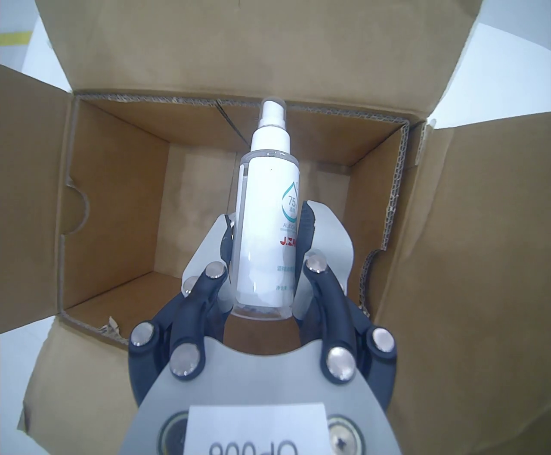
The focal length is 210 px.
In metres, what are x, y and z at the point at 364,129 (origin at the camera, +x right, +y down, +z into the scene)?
(0.079, -0.073, 0.164)

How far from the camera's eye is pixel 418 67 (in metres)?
0.116

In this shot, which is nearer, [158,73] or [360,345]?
[360,345]

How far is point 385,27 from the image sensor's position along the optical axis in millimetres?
107

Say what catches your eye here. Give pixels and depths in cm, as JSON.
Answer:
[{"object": "box", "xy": [116, 182], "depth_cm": 25.4}, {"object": "white spray bottle", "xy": [269, 202], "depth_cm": 11.2}]

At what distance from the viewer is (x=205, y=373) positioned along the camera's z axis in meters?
0.055

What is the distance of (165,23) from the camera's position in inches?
5.12

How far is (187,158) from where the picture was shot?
0.329 meters

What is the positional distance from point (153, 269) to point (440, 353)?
15.00 inches

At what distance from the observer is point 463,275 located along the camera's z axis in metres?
0.095

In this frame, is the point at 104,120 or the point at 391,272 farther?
the point at 104,120

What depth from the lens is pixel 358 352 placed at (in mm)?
68

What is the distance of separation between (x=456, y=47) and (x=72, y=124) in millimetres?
317

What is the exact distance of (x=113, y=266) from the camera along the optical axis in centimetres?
27.0

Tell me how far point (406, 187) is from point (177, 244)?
1.076 feet

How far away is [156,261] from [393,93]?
0.385 metres

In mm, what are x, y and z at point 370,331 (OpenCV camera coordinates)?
(36, 39, 69)

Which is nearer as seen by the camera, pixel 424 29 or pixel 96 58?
pixel 424 29
